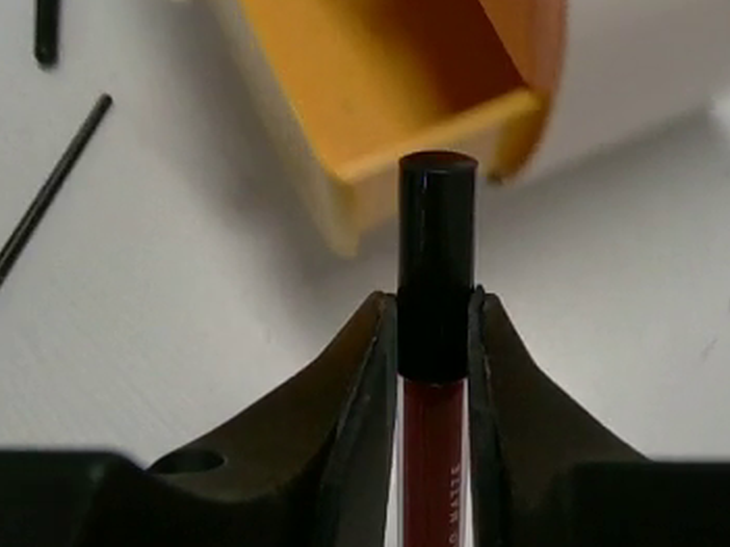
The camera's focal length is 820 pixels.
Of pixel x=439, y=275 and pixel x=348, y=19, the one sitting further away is pixel x=348, y=19.
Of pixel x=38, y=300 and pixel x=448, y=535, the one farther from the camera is pixel x=38, y=300.
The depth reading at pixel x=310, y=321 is 400 millimeters.
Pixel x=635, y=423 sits 388 millimeters from the camera.
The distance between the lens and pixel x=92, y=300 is 401 millimeters.
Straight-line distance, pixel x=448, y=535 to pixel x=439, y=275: 55 millimeters.
